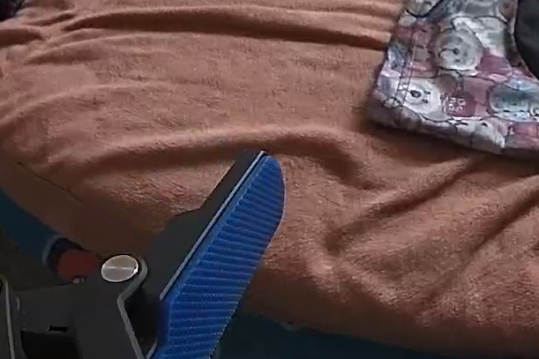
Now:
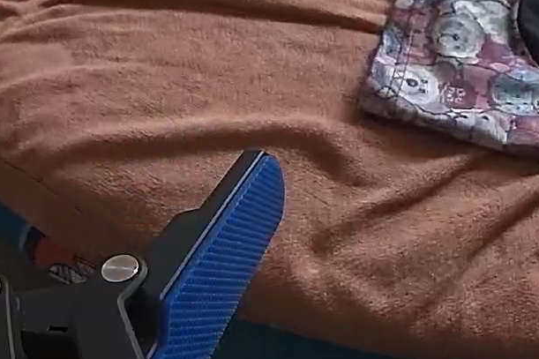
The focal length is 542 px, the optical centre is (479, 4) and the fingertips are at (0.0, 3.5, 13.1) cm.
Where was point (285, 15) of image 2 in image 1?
[296, 35]
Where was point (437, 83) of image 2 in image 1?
[439, 94]
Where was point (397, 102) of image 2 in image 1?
[402, 111]
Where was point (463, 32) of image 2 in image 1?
[463, 46]
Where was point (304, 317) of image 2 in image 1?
[320, 311]
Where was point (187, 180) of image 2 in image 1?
[209, 186]
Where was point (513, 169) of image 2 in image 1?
[512, 171]
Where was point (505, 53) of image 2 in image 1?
[502, 65]
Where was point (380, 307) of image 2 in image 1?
[389, 298]
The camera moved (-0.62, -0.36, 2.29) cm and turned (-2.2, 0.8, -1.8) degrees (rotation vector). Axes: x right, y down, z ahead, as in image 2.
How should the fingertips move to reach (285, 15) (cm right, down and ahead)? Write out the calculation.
Match in image 1: (296, 35)
Lens distortion: small
With the camera's turn undone = (296, 35) rotated by (2.2, -0.8, 1.8) degrees = (287, 8)
Disparity in y = 8 − 15 = -7 px, too small to triangulate
Depth ≈ 32.2 cm
Right of the camera ≈ -12.1 cm
Down from the camera ≈ 0.7 cm
Offset = (right, down, depth) − fingertips = (-12.1, 0.7, 32.2) − (0.0, 3.5, 13.1) = (-12.1, -2.8, 19.1) cm
Would the fingertips close on that exact spot? no
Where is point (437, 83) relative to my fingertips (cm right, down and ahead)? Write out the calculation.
Match in image 1: (439, 94)
Lens distortion: small
With the camera's turn undone = (439, 94) rotated by (2.2, -0.8, 1.8) degrees = (429, 71)
Disparity in y = 71 − 83 = -12 px
Pixels from centre = 71 − 4 = 67 px
Depth = (focal length × move down − pixels from centre × move ahead) / disparity = (542 × (-0.36) − 67 × 2.29) / (-12) = (-195.12 − 153.43) / (-12) = -348.55 / (-12) = 29.0 cm
Right of the camera = (x − centre x) × depth / focal length = (437 − 479) × 29.0 / 542 = -2.2 cm
Down from the camera = (y − centre y) × depth / focal length = (83 − 4) × 29.0 / 542 = 4.2 cm
Offset = (right, down, depth) − fingertips = (-2.2, 4.2, 29.0) − (0.0, 3.5, 13.1) = (-2.2, 0.7, 15.9) cm
Would the fingertips close on that exact spot? no
